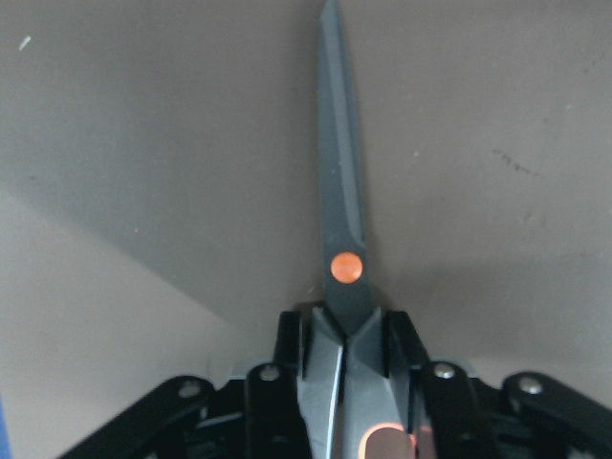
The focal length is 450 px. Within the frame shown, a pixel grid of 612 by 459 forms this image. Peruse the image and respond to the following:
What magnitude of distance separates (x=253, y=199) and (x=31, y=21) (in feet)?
0.285

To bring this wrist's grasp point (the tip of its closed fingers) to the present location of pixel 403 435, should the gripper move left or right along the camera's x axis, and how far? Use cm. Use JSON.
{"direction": "right", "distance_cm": 1.9}

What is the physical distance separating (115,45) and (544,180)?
0.459ft

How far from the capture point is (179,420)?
96 mm

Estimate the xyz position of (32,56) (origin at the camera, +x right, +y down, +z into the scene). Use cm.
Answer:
(-8.7, -5.3, 13.9)

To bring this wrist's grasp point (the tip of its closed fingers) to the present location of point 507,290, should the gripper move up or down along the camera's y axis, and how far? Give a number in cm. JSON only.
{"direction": "up", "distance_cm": 1.8}

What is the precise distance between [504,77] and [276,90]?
6.9 cm

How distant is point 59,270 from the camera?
153mm

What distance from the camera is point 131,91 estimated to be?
140mm

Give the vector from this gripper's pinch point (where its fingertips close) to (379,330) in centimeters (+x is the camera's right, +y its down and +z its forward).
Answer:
(1.0, -0.6, -1.6)

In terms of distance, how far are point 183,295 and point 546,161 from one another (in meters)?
0.126

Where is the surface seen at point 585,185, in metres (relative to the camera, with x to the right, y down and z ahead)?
(0.086, -0.013, 0.140)

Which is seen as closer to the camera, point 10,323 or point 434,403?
point 434,403

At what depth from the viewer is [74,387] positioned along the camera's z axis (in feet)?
0.532

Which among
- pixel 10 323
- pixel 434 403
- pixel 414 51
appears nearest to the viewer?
pixel 434 403

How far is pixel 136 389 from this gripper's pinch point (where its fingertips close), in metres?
0.078

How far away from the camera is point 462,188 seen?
0.142m

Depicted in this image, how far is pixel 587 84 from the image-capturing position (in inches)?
5.28

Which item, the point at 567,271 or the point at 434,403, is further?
the point at 567,271

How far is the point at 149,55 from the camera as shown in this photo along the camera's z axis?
13.7 centimetres

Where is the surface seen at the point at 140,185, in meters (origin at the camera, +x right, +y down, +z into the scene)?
(-0.057, -0.014, 0.146)

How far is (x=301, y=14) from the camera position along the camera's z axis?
0.133m

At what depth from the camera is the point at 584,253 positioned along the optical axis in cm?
14.5

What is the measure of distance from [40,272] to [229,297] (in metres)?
0.066

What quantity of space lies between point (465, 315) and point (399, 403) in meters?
0.038

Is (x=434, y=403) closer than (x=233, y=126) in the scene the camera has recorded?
Yes

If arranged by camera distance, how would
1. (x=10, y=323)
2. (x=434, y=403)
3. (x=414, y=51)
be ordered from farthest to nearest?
(x=10, y=323), (x=414, y=51), (x=434, y=403)
